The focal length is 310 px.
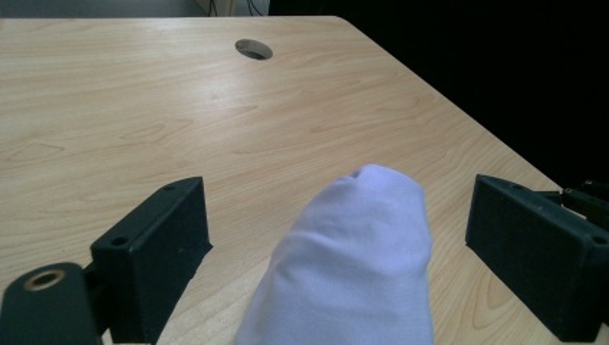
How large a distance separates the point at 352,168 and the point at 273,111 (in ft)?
0.338

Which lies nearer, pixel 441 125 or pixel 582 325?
pixel 582 325

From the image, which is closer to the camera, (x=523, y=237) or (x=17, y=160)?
(x=523, y=237)

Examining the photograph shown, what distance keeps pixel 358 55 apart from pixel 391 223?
42.4 cm

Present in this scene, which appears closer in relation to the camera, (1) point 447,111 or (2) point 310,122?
(2) point 310,122

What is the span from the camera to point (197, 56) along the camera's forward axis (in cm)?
35.4

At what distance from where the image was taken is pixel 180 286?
80mm

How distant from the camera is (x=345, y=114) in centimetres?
37.0

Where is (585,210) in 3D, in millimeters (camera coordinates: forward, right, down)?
(296, 271, 37)

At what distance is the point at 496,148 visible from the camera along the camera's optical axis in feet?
1.410

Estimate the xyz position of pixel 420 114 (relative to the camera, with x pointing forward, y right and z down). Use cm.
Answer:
(42.6, 16.1, -7.9)

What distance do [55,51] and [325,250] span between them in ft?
1.065

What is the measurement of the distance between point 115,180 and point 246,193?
9.4 cm

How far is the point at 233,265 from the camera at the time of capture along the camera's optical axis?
0.679ft

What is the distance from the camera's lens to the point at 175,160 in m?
0.249

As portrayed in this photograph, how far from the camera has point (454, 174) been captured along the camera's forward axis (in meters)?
0.356

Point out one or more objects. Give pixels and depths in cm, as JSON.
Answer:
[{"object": "cloth", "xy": [359, 273], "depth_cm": 12.2}]

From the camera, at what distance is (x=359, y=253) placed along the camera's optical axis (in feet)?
0.409
